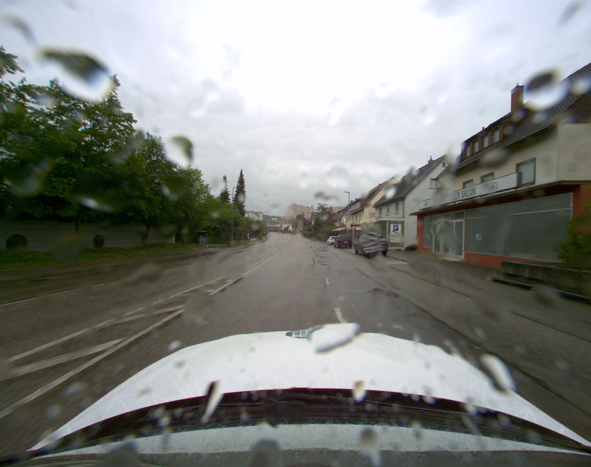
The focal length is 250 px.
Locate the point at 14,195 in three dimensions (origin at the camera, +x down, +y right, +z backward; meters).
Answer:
(-1.64, -12.27, -11.41)

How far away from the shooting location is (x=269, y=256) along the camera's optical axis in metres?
19.5

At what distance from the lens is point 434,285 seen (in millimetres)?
7695

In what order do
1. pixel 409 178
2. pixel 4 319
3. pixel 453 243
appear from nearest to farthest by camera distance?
pixel 4 319 < pixel 453 243 < pixel 409 178

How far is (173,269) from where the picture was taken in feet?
39.3

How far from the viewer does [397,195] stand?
1182 inches

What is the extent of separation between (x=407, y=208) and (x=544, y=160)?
16656mm

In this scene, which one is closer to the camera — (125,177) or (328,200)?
(125,177)

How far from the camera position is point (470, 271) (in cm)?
1004

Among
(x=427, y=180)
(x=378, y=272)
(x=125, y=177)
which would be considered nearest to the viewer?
(x=378, y=272)

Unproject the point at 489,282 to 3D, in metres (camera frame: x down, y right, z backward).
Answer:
(1.57, 6.24, -7.89)

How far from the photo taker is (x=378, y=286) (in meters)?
7.44

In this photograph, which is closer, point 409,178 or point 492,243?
point 492,243

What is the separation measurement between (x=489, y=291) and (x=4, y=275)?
52.6ft

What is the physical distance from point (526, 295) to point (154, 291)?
9.86 meters

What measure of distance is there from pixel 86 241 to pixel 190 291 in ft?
51.4

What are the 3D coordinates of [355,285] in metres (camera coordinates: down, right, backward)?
(1.61, 1.89, -7.85)

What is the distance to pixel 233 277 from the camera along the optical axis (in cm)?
961

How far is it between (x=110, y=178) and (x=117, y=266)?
17.3ft

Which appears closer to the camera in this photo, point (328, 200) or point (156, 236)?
point (156, 236)

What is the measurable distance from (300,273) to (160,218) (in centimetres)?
1614

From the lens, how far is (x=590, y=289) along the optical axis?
5.39m

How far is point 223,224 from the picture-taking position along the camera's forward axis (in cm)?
3528
